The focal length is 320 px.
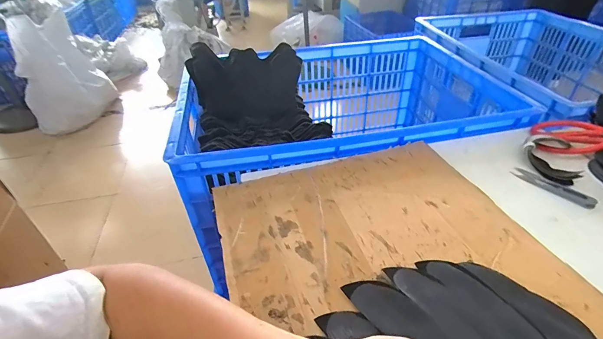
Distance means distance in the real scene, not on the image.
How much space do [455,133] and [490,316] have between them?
1.128ft

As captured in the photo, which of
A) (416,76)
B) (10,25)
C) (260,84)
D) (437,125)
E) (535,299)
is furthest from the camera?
(10,25)

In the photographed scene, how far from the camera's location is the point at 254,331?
242 millimetres

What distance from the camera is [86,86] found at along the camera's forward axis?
87.39 inches

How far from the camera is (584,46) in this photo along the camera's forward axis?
1.007 meters

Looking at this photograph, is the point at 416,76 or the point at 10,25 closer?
the point at 416,76

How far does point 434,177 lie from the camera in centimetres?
48.2

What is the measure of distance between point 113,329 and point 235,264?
13.2cm

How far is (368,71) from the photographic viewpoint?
96.9 centimetres

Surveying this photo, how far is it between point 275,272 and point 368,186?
0.617 ft

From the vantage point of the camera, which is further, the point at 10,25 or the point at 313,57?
the point at 10,25

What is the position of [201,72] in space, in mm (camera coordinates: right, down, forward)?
(-240, -235, 782)

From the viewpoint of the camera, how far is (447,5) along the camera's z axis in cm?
238.9

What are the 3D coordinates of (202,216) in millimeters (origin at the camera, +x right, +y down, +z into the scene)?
(-175, 83, 574)

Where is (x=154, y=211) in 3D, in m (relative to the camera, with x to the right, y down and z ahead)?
(-0.749, 0.213, 1.648)

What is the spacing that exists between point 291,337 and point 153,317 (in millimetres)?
121

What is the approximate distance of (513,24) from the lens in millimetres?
1157

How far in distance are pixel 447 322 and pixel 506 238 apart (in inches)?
5.73

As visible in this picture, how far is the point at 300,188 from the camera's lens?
472 millimetres

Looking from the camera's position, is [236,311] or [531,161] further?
[531,161]

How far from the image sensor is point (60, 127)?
2.056m

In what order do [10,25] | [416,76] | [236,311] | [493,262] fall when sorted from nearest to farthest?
[236,311] < [493,262] < [416,76] < [10,25]

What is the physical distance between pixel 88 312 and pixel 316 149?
370 mm
